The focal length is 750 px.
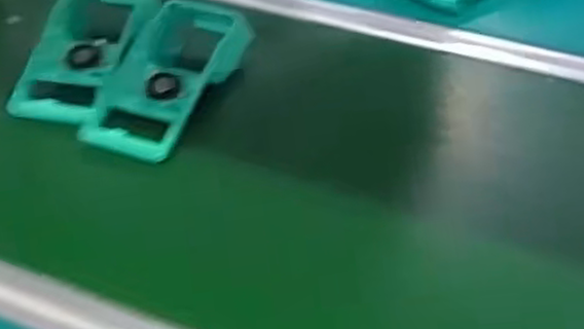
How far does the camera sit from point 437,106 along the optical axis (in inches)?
36.29

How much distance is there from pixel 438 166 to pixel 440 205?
5.0cm

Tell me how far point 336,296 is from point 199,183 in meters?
0.240

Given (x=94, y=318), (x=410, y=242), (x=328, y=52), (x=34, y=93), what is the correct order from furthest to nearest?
(x=410, y=242) > (x=328, y=52) > (x=34, y=93) > (x=94, y=318)

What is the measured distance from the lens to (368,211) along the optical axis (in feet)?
3.092

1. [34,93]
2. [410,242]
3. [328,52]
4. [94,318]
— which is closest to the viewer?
[94,318]

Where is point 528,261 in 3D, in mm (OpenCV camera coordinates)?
(286, 117, 903)

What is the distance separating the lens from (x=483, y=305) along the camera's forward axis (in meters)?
0.937

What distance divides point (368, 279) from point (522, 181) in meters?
0.225

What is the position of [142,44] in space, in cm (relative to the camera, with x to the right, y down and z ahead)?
(-14.2, -11.4, 71.4)

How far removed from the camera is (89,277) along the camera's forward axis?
794 millimetres

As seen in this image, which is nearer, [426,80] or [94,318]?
[94,318]

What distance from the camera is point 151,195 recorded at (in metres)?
0.803

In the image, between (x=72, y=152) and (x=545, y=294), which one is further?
(x=545, y=294)

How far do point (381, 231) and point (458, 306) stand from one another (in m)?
0.135

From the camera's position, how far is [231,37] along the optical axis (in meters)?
0.688

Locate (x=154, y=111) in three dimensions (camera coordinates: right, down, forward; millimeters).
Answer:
(-117, -45, 641)

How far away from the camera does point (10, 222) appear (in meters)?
0.739

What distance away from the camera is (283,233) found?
2.961 ft

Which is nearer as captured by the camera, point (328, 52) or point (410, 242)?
point (328, 52)

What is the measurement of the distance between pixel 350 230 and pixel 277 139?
0.517 feet

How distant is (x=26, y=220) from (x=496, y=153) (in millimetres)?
541

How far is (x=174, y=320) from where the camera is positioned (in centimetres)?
85.0
